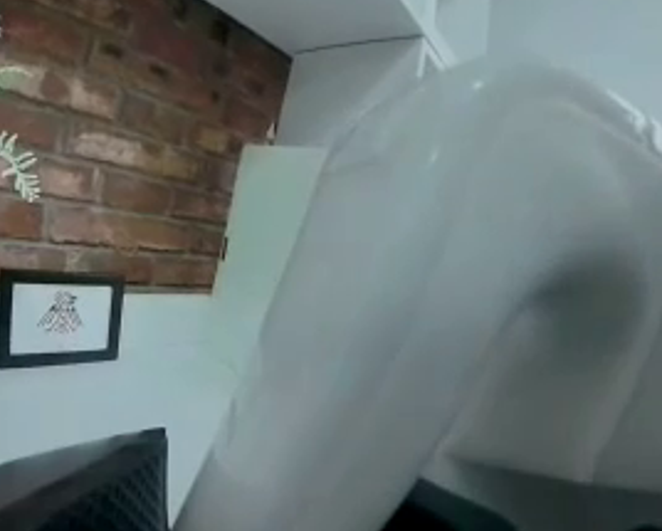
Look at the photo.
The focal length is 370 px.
Camera-to-pixel 515,245 range? A rough figure will do. Answer: 57 millimeters
Camera-to-pixel 129,40 range? A rough figure will do. Answer: 410 millimeters
Camera-to-pixel 13,129 range? A rough figure will do. Answer: 321 millimeters
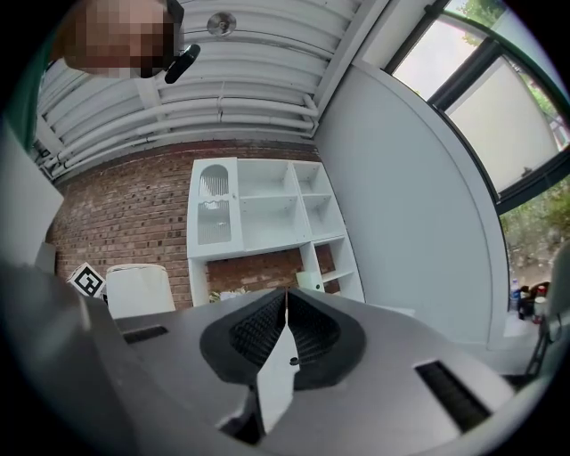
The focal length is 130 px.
Camera-to-pixel 181,142 range? A rough figure will do. Answer: 1167 millimeters
Camera-to-pixel 410,196 range? A rough figure will do. Answer: 721 millimeters
Camera-to-pixel 226,147 range? A rough figure will do. Answer: 1293 millimeters
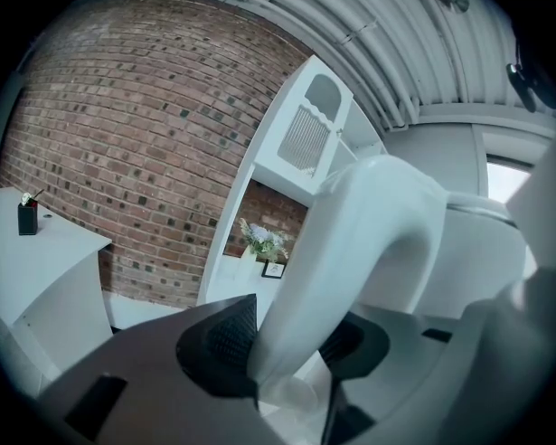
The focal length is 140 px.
Camera-to-pixel 220,271 range? A rough figure will do. Answer: 693 millimeters
Camera-to-pixel 365,137 range? A rough figure will do. Answer: 774 millimeters
Camera-to-pixel 331,172 range? A rough figure will do. Answer: 917 millimeters
